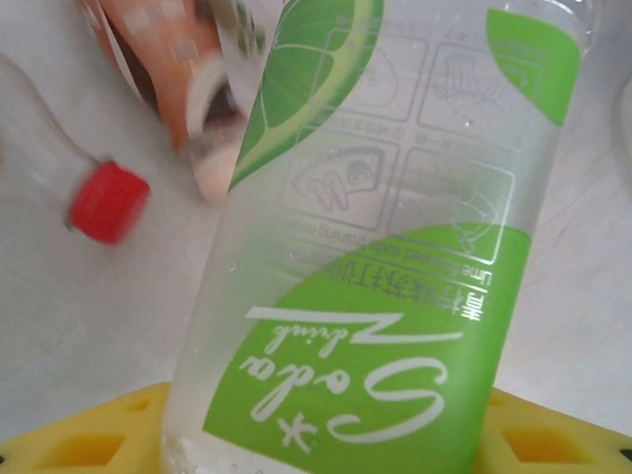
The spot at <413, 90> further away than the spot at <607, 390>? Write 1 for yes and 0 for no. 0
Checking: how far is the green-label bottle @ <388, 253> from my camera right now? Tell me briefly. Around 63 mm.
Which of these two is further from the camera: the spot at <105, 198>, the spot at <549, 355>? Tell me briefly. The spot at <549, 355>, I'd say.
